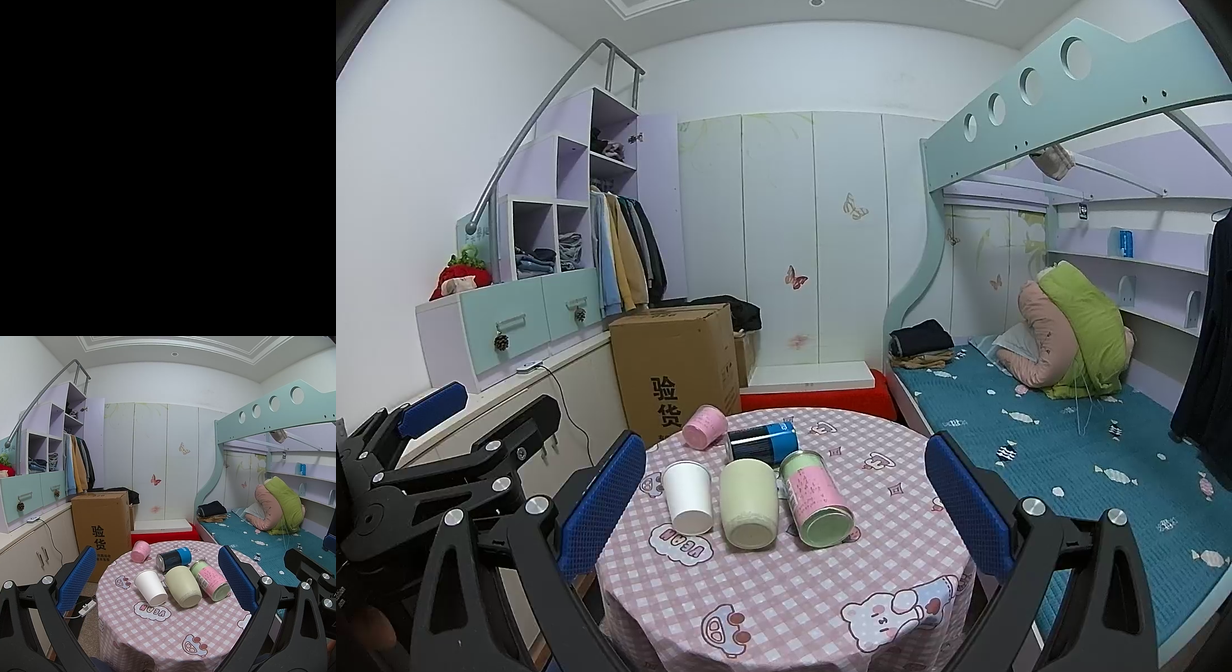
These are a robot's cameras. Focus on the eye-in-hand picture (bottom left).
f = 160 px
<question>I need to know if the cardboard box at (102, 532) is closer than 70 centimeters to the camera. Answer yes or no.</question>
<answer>no</answer>
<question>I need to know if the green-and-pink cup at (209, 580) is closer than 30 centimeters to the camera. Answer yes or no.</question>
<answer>no</answer>
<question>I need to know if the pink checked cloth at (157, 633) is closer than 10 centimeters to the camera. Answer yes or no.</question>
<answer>no</answer>
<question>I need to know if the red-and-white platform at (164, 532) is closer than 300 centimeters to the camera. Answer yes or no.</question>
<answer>yes</answer>
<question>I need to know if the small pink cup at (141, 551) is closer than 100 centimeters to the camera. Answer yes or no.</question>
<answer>yes</answer>
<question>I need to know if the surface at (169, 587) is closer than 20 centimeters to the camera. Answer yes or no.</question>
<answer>no</answer>
